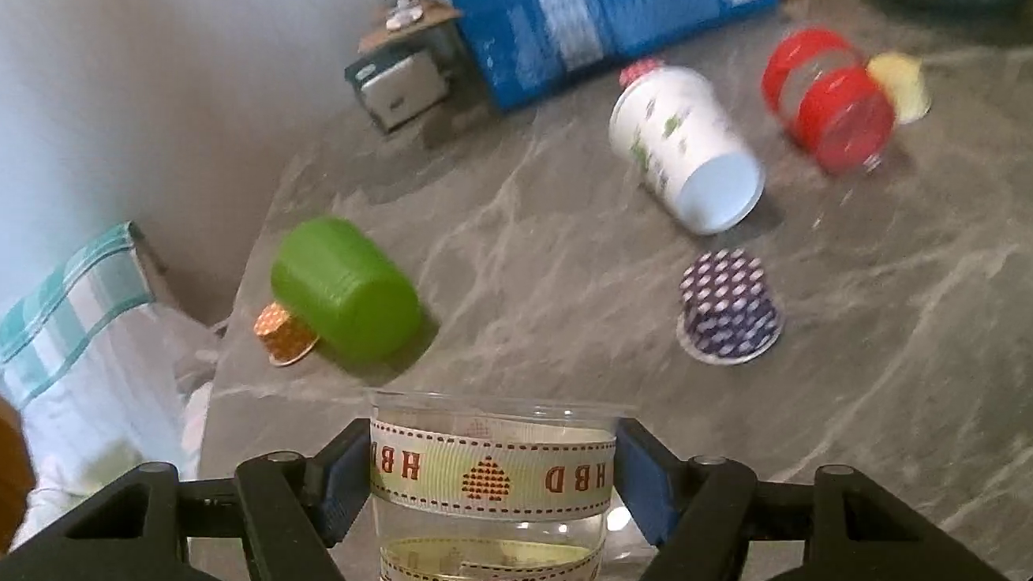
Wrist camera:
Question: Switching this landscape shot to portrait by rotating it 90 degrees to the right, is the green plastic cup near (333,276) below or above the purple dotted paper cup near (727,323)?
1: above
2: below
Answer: 1: above

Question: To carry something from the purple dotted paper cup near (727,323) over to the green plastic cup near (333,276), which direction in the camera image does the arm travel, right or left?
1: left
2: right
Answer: 1: left

